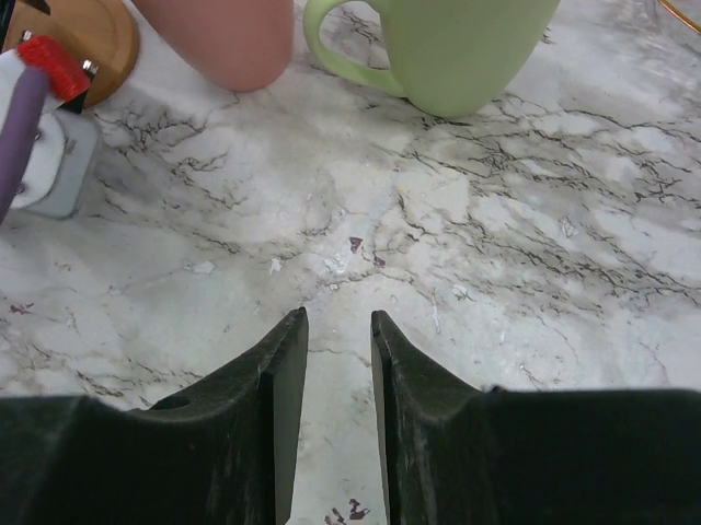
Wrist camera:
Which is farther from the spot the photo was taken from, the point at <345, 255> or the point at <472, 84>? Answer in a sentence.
I think the point at <345, 255>.
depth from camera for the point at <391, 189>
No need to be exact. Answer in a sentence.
I'd say 24 cm.
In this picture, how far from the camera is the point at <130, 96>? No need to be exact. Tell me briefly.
About 27 cm.
